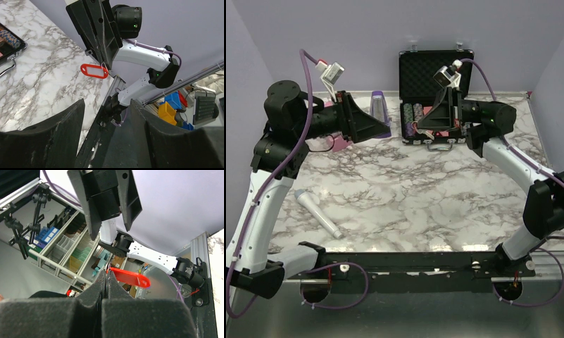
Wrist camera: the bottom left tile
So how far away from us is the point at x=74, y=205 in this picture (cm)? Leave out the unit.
84.3

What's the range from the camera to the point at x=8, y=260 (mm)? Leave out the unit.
2408

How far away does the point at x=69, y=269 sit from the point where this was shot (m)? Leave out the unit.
2.205

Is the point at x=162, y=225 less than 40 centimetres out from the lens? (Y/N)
N

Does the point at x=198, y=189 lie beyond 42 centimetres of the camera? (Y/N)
Y

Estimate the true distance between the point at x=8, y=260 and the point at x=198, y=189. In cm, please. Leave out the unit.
284.7

